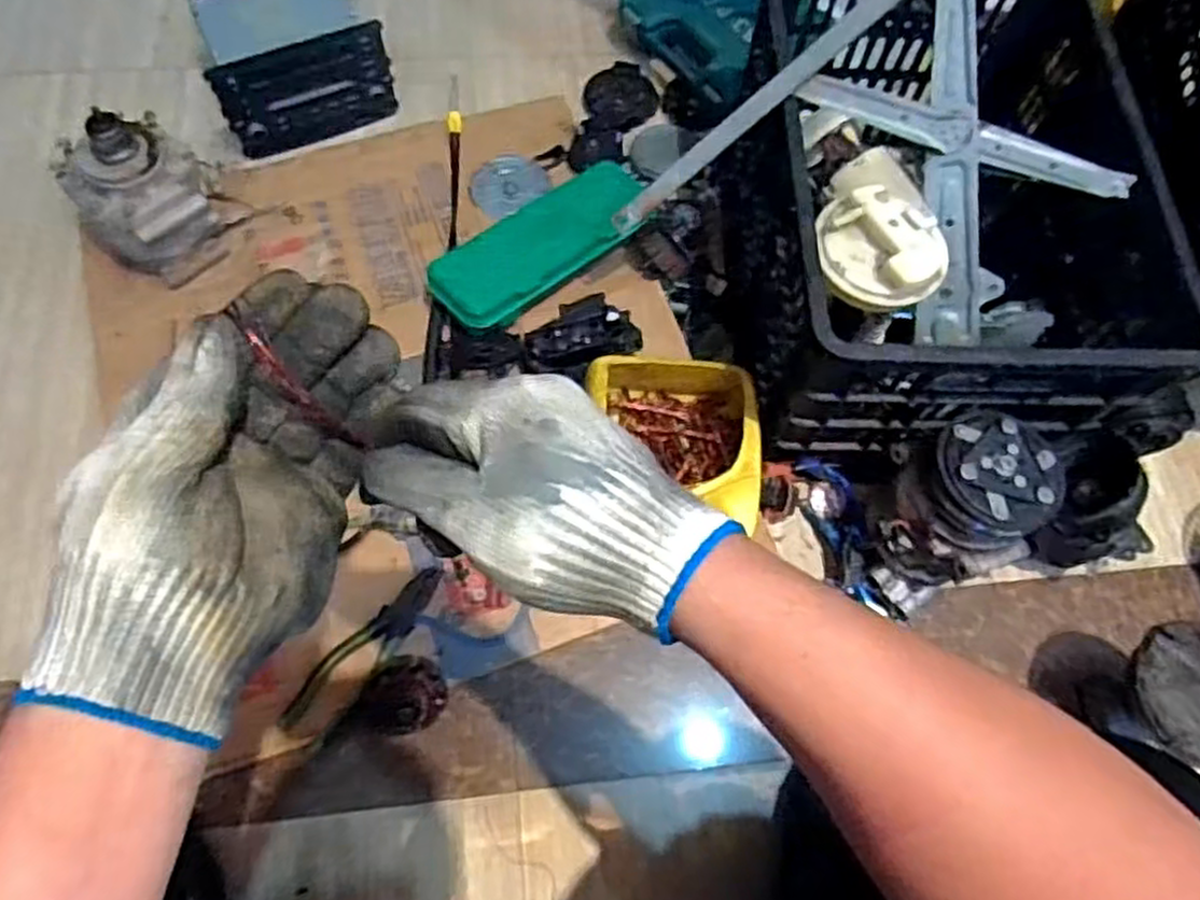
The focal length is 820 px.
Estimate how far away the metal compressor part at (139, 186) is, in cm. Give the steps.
Edges: (62, 140), (209, 266)
Physical span ≈ 21.5 cm
Span in the image = √((209 − 62)² + (266 − 140)²) = 194 px
Depth = focal length × physical span / span in the image = 820 × 21.5 / 194 = 90.9 cm
